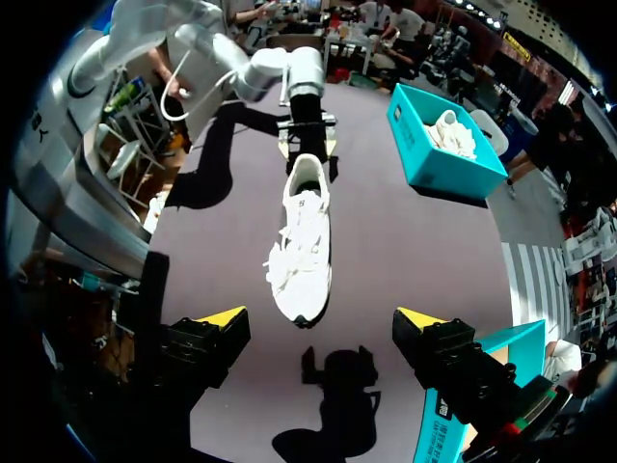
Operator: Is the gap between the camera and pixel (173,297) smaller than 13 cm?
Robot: no
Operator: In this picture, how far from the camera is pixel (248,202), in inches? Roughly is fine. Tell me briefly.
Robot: From the lens, pixel (248,202) is about 17 in away.
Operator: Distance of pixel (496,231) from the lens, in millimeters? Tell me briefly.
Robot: The depth of pixel (496,231) is 468 mm.
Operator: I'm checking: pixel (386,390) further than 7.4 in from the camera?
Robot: yes
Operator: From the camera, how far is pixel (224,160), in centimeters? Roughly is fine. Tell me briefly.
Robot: Pixel (224,160) lies at roughly 48 cm from the camera.
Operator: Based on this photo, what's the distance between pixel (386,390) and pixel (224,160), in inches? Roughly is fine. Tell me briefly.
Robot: Taking depth into account, pixel (386,390) and pixel (224,160) are 26 in apart.
